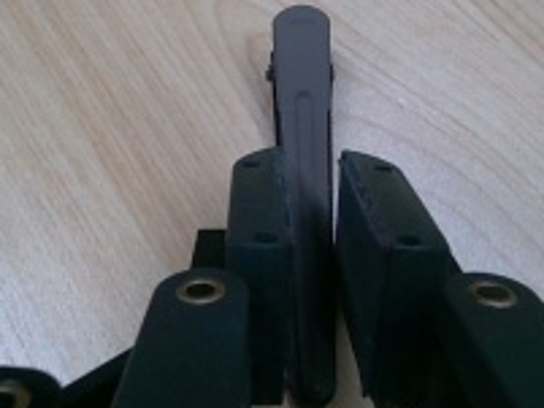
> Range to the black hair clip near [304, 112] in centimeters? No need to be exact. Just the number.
10
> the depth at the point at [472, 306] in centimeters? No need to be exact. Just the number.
7
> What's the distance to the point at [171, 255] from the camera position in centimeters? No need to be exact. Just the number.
11
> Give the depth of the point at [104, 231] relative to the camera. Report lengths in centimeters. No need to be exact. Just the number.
11
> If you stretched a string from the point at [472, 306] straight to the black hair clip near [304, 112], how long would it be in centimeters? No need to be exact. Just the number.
4
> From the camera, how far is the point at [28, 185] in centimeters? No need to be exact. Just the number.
12
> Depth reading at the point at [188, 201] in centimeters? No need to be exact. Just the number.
12
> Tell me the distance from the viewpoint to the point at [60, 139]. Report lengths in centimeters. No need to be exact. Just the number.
13
